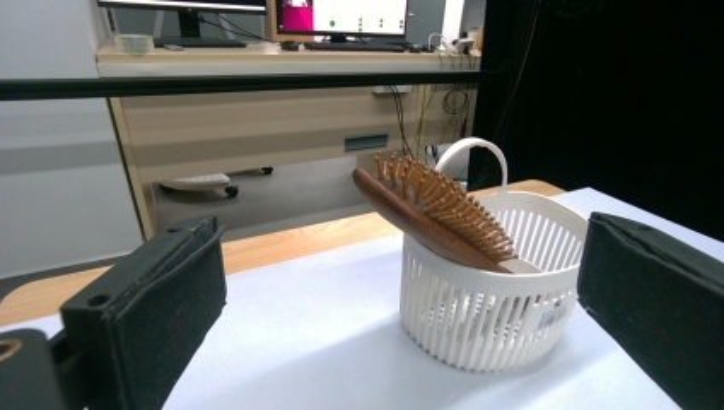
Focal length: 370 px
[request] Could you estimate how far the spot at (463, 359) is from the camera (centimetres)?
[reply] 28.5
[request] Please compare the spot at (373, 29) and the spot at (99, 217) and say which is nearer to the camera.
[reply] spot at (99, 217)
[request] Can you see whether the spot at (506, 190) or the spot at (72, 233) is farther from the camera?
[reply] spot at (72, 233)
